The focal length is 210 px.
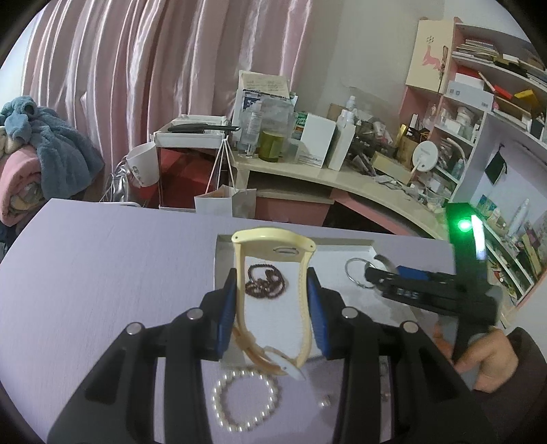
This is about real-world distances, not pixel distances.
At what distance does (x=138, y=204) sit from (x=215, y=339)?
0.720 m

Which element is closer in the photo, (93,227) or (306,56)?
(93,227)

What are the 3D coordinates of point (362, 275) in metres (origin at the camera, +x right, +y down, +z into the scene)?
(0.157, 0.091, 0.335)

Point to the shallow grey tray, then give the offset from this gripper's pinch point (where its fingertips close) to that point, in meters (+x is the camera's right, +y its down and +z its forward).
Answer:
(273, 324), offset (0.001, 0.089, 0.105)

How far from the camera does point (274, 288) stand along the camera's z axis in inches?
10.95

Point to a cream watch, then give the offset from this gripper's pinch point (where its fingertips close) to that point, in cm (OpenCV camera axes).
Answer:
(274, 237), offset (0.1, -2.6, -1.2)

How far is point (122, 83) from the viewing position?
590 mm

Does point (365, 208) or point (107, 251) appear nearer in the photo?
point (107, 251)

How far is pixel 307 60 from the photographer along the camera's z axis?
0.766 metres

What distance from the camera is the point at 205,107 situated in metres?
0.784

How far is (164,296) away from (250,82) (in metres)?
0.735

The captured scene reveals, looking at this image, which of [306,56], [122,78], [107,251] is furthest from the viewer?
[306,56]

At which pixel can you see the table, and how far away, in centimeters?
[103,273], 22.0 centimeters

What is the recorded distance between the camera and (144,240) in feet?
0.955

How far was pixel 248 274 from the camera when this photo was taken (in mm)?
289

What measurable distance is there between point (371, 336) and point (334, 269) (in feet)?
0.936

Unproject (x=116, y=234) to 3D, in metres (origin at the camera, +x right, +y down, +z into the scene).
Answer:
(-0.265, 0.020, 0.282)

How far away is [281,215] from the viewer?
2.600ft

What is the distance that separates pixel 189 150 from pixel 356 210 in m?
0.684

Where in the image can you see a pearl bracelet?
(244, 400)

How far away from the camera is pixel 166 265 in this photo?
26.9 cm
